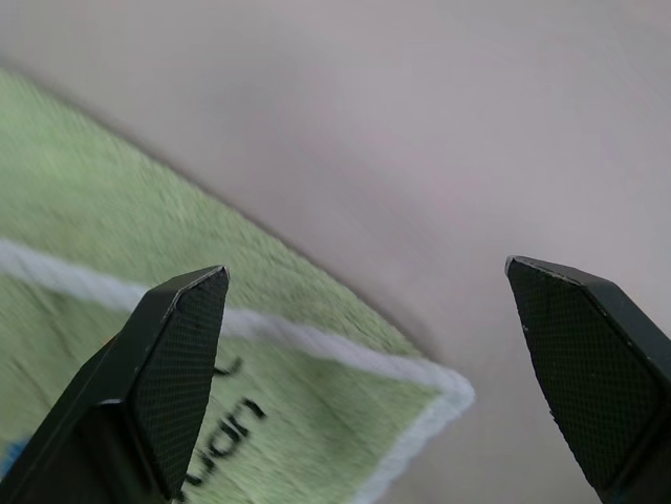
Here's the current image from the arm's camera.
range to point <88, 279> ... 13.8cm
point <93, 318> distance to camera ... 13.4cm
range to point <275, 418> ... 13.0cm
